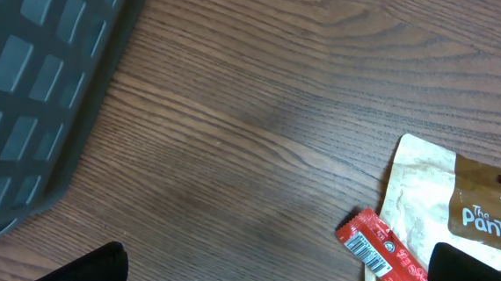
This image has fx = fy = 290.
The camera depth at the brown snack pouch at pixel <461, 202> is 205 mm.
Taken left-right from the claw, the red bar wrapper at pixel <366, 235> is located 67 mm to the right.
For the fingertips to be even with the red bar wrapper at pixel <366, 235>, the arm must advance 90 mm.
